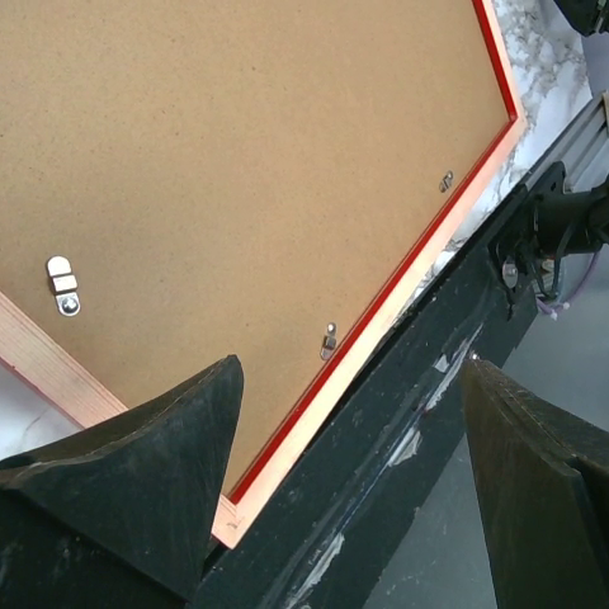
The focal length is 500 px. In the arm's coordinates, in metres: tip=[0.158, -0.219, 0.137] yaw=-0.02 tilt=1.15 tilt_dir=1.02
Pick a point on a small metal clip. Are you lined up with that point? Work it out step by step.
Small metal clip: pixel (64, 282)
Spot straight below the gripper: (174, 356)
Gap right in the picture ≈ -0.046 m
Gap up in the picture ≈ 0.031 m
Picture right, in the arm's axes = (cos(yaw), sin(yaw)) = (cos(-0.02), sin(-0.02)) = (1.000, -0.020)
Picture up, in the arm's axes = (-sin(yaw), cos(yaw)) = (0.020, 1.000)
Move = gap right × picture right + gap up × picture up = -0.046 × (1.000, -0.020) + 0.031 × (0.020, 1.000) = (-0.045, 0.032) m
Goal = tip + move = (0.158, -0.219) + (-0.045, 0.032) = (0.113, -0.187) m
Distance to move = √((-0.045)² + 0.032²) = 0.055 m
Lined up (within 0.02 m)? 0.055 ≥ 0.02, so no
